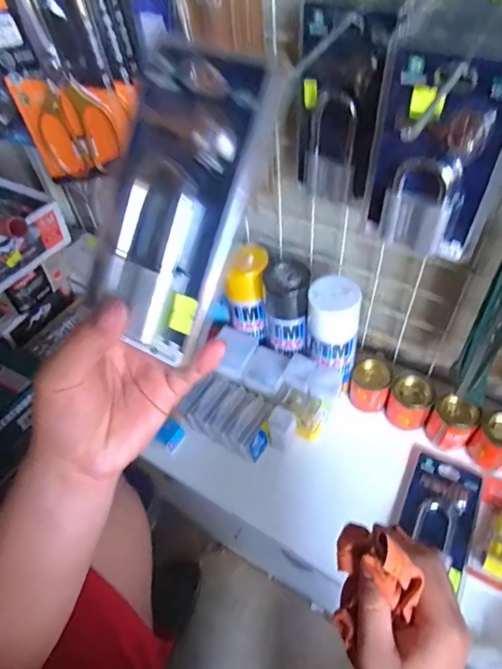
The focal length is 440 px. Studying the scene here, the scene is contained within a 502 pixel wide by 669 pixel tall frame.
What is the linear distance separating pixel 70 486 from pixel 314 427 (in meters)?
0.392

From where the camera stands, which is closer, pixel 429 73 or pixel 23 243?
pixel 429 73

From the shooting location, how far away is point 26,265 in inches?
24.49

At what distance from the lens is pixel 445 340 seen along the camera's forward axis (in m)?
0.590

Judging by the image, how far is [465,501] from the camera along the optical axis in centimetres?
55.2

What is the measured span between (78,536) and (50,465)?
0.203 feet

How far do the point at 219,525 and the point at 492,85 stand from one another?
82.4cm

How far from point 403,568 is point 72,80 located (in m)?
0.565

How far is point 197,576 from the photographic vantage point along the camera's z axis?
2.867 ft

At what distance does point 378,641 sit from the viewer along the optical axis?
0.318 metres

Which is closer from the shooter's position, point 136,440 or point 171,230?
point 171,230

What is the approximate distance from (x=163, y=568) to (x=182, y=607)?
79 mm

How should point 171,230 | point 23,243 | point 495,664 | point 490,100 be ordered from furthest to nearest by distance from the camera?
point 23,243, point 495,664, point 490,100, point 171,230

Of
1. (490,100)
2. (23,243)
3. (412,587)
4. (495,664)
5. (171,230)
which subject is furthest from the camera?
(23,243)

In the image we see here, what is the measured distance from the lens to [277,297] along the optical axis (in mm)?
561

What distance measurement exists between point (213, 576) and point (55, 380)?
77.5cm

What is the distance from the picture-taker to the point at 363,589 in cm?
33.8

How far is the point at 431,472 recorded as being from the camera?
580mm

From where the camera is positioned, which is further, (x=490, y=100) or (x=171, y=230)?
(x=490, y=100)

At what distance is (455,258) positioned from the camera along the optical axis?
355 millimetres

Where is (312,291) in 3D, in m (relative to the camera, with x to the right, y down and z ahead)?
(0.075, -0.052, 0.537)

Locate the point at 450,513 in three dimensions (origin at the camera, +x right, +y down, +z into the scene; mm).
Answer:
(247, 221, 543)

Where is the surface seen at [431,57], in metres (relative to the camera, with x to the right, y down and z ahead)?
(0.114, -0.175, 0.279)
